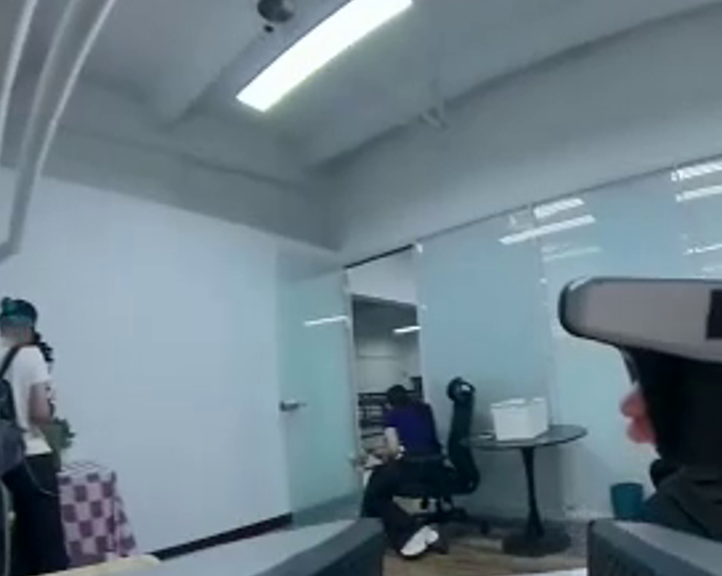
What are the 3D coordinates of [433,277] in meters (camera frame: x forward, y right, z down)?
(3.312, 0.594, -0.094)

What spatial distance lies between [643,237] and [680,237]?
0.25 meters

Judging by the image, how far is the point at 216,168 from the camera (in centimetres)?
336.1

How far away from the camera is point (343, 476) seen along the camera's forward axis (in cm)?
336.8

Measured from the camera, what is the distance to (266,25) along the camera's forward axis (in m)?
2.54

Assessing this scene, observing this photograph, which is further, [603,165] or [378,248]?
[378,248]

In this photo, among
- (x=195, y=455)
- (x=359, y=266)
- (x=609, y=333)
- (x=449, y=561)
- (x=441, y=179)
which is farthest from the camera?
(x=359, y=266)

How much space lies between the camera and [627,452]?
6.766 feet

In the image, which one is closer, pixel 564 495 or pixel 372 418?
pixel 564 495

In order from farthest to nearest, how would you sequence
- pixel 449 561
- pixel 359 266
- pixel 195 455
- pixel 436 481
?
pixel 359 266
pixel 195 455
pixel 436 481
pixel 449 561

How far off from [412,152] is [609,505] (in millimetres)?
3286

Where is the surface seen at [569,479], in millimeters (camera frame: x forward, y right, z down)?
(2291, 1375, 1327)

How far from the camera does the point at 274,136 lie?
3.73 metres

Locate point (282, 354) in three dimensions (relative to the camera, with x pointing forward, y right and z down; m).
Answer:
(3.332, -0.643, 0.527)

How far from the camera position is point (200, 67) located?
2711mm

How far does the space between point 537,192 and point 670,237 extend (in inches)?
40.18

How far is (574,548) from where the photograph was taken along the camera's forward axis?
184.4 cm

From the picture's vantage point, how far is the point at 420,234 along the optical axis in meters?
3.40

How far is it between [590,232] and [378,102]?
79.24 inches

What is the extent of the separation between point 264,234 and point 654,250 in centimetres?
301.2

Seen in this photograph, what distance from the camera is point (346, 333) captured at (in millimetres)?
3796

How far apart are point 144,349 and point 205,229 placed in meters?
0.99

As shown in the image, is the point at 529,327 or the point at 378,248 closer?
the point at 529,327
